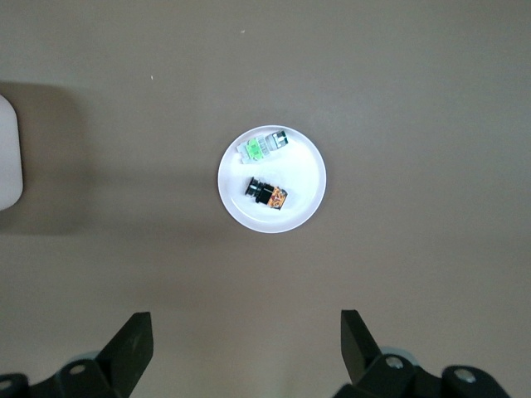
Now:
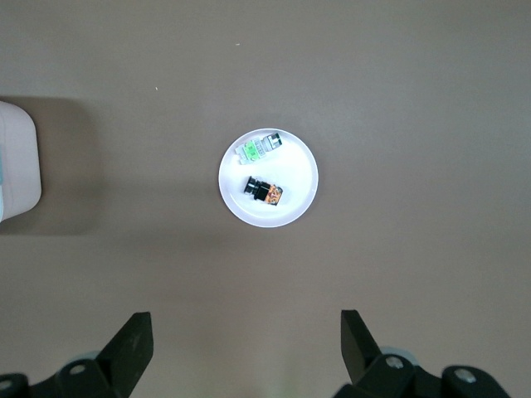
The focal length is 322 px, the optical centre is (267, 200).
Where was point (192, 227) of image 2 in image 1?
[188, 230]
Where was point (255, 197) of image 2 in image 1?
[257, 200]
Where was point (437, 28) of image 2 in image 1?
[462, 21]
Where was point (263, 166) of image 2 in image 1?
[267, 166]
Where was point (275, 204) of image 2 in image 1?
[279, 208]
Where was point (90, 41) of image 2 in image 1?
[78, 22]
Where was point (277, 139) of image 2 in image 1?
[283, 138]
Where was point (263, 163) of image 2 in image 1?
[267, 163]
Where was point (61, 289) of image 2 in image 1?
[45, 293]
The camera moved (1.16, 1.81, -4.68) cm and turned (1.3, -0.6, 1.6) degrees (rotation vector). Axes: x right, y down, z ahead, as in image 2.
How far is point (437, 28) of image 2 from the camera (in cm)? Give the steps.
Match in image 1: (462, 21)
Lens distortion: small
Corrected for the turn = (462, 21) rotated by (-1.3, 0.6, -1.6) degrees = (459, 24)
Shift in x = 459 − 437 = 22 px
Pixels from centre = 459 − 267 = 192 px
Depth = (focal length × move right − pixels from centre × move ahead) ÷ shift = (322 × 1.16 − 192 × (-4.68)) ÷ 22 = (373.52 − (-898.56)) ÷ 22 = 1272.08 ÷ 22 = 57.8 cm
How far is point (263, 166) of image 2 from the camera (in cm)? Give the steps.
Match in image 1: (267, 166)
Lens distortion: small
Corrected for the turn = (267, 166) rotated by (-1.3, 0.6, -1.6) degrees = (270, 173)
Shift in x = 270 − 263 = 7 px, too small to triangulate
Estimated depth ≈ 60.4 cm
